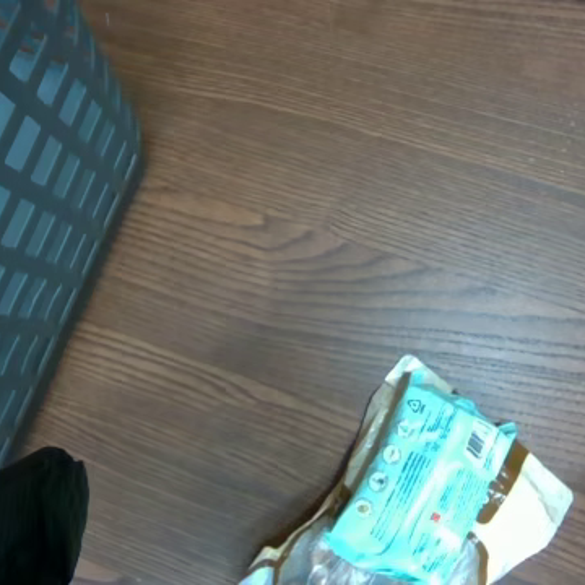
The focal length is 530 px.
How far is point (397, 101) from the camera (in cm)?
42.6
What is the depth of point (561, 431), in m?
0.382
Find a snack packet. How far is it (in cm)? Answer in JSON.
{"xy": [447, 504], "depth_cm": 33.2}
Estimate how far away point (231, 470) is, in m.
0.388
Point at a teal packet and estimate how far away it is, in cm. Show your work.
Pixel: (403, 525)
Edge pixels: (371, 458), (478, 511)
Size in pixels = √((478 - 371)² + (511 - 458)²) = 119 px
Real size ≈ 7.6 cm
Depth = focal length × real size / size in pixels = 530 × 7.6 / 119 = 33.8 cm
